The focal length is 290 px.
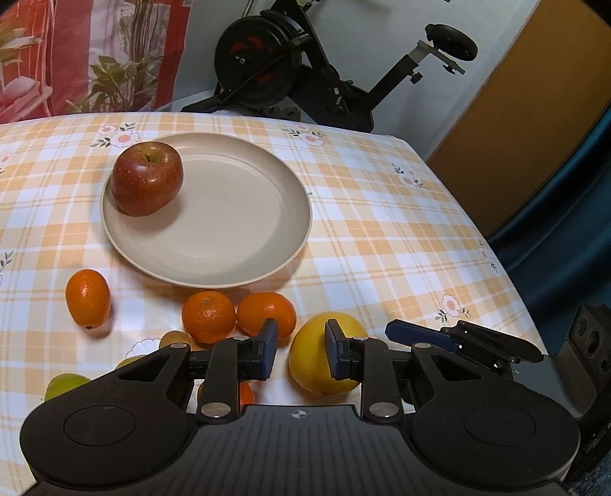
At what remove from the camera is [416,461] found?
0.042 meters

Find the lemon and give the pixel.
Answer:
[320, 355]

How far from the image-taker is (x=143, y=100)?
695 mm

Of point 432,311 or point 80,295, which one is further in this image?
point 432,311

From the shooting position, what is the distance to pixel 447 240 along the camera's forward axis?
1.231ft

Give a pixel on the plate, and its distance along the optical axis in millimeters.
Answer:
(244, 244), 249 millimeters

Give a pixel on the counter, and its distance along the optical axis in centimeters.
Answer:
[401, 237], 33.8 centimeters

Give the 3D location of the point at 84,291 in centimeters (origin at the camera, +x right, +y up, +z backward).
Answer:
(-14.1, -2.1, -14.7)

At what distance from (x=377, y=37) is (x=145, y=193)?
52.34 inches

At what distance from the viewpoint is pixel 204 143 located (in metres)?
0.287

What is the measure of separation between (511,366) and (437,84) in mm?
1294

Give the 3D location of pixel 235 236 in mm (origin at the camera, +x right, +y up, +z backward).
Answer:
(-57, 20, -249)

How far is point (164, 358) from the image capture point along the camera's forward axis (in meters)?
0.083

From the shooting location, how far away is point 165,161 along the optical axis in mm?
203

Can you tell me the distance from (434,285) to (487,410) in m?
0.283

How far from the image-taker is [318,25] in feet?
3.464

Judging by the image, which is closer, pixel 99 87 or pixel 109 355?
pixel 109 355

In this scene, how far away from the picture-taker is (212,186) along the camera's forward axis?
272 mm

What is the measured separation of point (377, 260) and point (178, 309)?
204 mm

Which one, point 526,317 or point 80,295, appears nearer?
point 80,295
